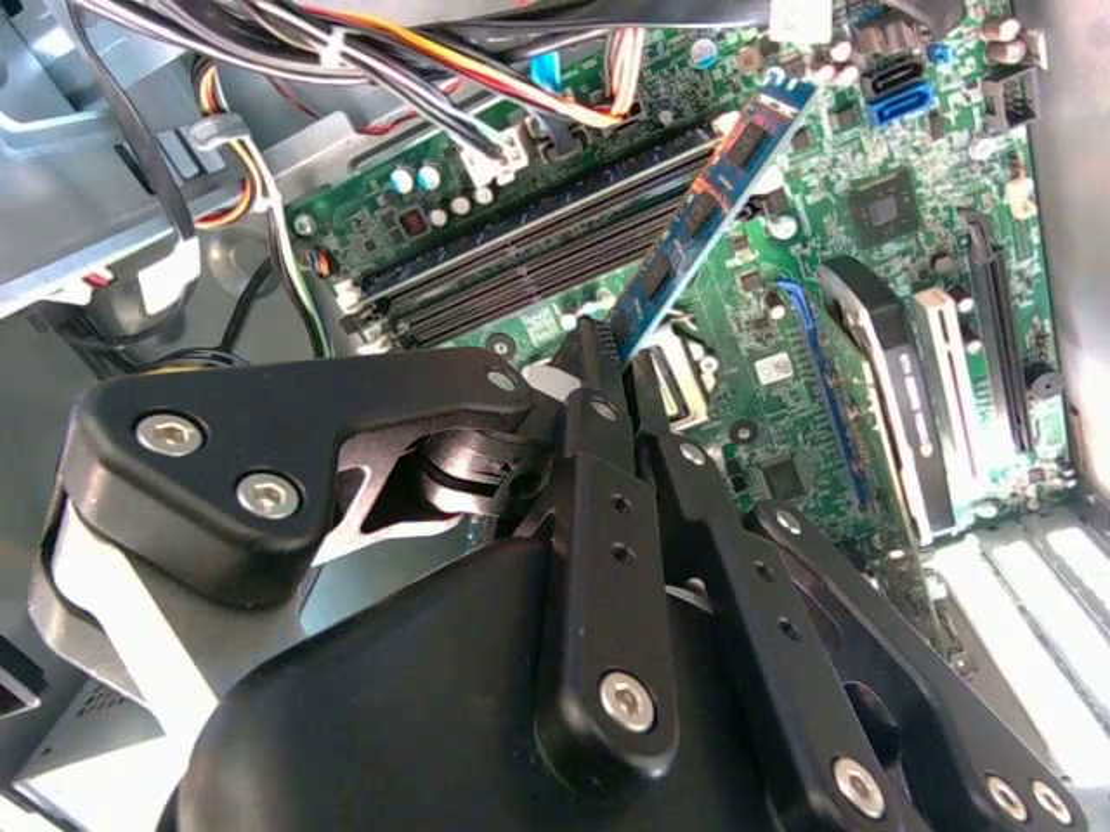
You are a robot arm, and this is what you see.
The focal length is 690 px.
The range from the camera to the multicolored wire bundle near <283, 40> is 17.3 centimeters.
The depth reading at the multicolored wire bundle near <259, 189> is 22.7 centimeters.
